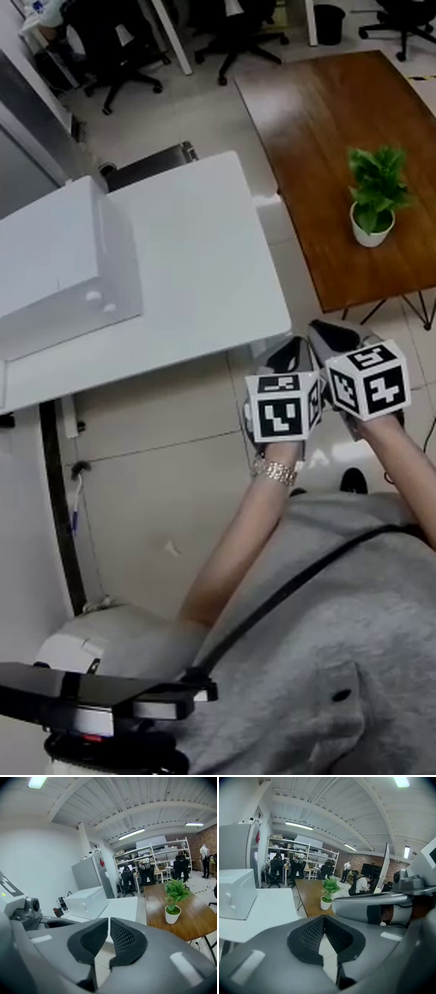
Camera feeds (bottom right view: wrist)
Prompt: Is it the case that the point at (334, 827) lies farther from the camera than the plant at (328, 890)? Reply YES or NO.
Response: YES

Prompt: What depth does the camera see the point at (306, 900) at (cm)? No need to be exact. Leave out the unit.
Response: 62

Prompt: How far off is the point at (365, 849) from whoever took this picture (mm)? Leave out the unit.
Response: 3993

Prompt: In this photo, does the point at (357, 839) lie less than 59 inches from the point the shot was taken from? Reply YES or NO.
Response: NO

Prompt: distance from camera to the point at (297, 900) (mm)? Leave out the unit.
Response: 1648

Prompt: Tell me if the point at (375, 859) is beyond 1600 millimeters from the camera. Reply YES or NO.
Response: YES

